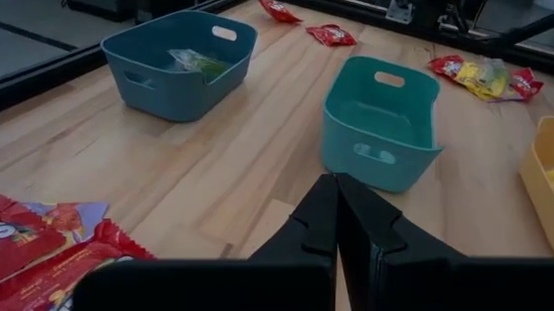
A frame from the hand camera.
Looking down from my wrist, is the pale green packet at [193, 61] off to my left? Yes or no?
Yes.

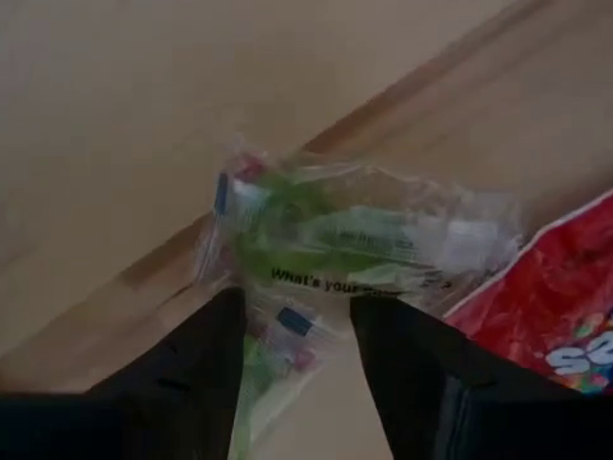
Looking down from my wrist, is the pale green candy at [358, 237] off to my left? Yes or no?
No.

